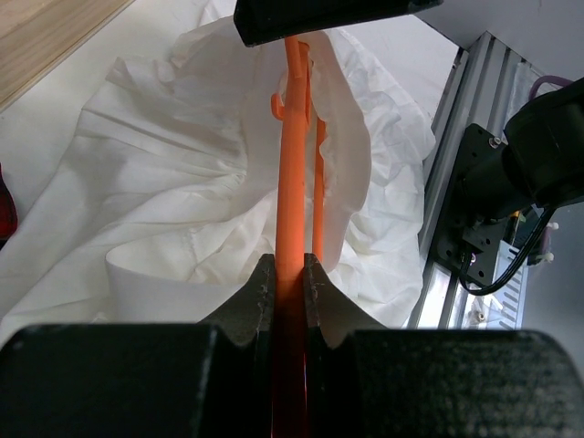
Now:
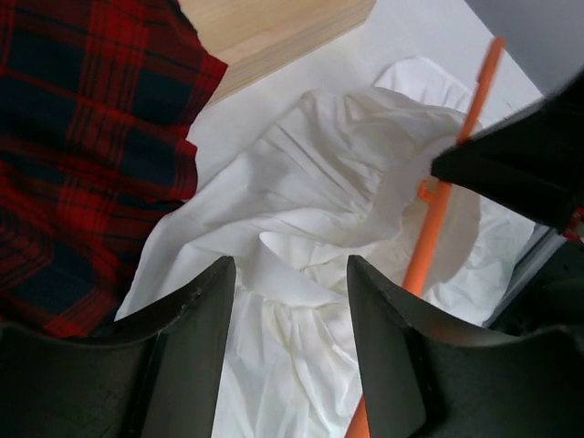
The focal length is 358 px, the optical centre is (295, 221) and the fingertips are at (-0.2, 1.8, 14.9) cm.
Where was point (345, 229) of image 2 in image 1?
[225, 198]
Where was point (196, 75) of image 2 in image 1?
out of view
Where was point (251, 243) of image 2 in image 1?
[104, 272]
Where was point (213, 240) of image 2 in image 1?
[47, 291]
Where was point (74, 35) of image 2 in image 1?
out of view
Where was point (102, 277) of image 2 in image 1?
out of view
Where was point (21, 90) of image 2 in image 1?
out of view
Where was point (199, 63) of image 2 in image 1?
out of view
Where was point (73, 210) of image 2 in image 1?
out of view
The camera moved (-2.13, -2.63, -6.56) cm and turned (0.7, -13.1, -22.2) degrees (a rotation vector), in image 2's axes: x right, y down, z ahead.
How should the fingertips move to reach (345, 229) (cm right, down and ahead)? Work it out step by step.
In image 1: (225, 198)
Lens distortion: small
Corrected for the turn = (225, 198) rotated by (-0.7, 13.1, 22.2) degrees = (319, 194)
Parallax in y = 194 − 229 = -35 px
Pixels from centre = 194 − 221 = -27 px
Depth = (focal length × move down − pixels from centre × move ahead) / parallax = (358 × (-2.63) − (-27) × (-6.56)) / (-35) = (-941.54 − 177.12) / (-35) = -1118.66 / (-35) = 32.0 cm
Right of the camera = (x − centre x) × depth / focal length = (345 − 295) × 32.0 / 358 = 4.5 cm
Down from the camera = (y − centre y) × depth / focal length = (229 − 221) × 32.0 / 358 = 0.7 cm
From the fingertips = (right, down, depth) − fingertips = (4.5, 0.7, 32.0) − (-0.2, 1.8, 14.9) = (4.7, -1.1, 17.1) cm
Is that point where the fingertips would close? no
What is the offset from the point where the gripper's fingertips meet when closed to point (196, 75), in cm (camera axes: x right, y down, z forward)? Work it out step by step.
In image 1: out of view, so can't triangulate
Depth ≈ 29.1 cm
Right of the camera = (x − centre x) × depth / focal length = (196 − 295) × 29.1 / 358 = -8.0 cm
Down from the camera = (y − centre y) × depth / focal length = (75 − 221) × 29.1 / 358 = -11.9 cm
From the fingertips = (right, down, depth) − fingertips = (-8.0, -11.9, 29.1) − (-0.2, 1.8, 14.9) = (-7.8, -13.7, 14.2) cm
Is that point where the fingertips would close? no
